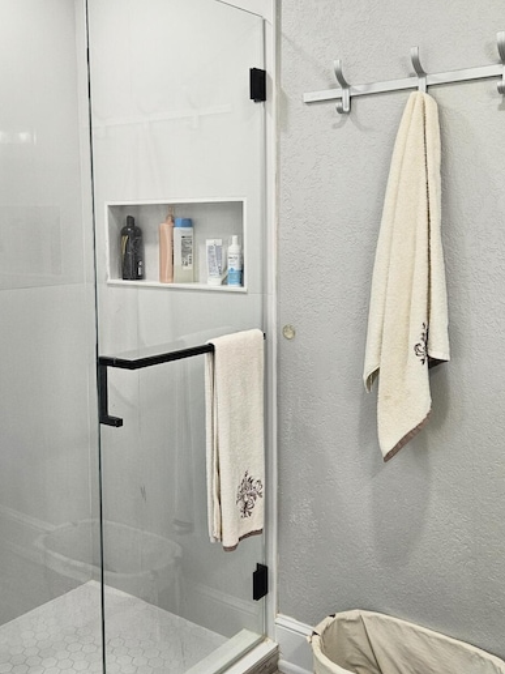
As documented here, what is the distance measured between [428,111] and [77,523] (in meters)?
1.29

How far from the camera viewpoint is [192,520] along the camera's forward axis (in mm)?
1987

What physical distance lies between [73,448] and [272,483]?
0.68 m

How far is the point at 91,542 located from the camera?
174 centimetres

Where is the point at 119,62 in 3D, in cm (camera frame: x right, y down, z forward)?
(-31, -64, 162)

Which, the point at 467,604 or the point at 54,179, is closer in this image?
the point at 54,179

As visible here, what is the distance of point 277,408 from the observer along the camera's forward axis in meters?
2.14

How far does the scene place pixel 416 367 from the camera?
1.74 m

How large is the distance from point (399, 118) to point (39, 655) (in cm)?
155

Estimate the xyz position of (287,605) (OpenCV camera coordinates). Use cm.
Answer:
(10, 81, 223)

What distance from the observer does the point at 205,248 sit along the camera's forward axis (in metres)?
1.95

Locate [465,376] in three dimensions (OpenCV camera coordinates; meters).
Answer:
(0.52, 0.10, 1.79)

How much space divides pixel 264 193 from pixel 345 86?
0.38 meters

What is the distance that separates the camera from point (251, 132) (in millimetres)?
2012

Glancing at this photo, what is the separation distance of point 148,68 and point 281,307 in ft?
2.52

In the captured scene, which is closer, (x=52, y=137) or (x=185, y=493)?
(x=52, y=137)

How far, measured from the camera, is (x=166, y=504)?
6.25 feet

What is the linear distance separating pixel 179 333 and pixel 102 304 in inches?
10.7

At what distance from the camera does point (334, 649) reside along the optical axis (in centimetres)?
198

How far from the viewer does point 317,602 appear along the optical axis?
215 centimetres

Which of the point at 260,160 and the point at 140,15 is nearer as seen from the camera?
the point at 140,15
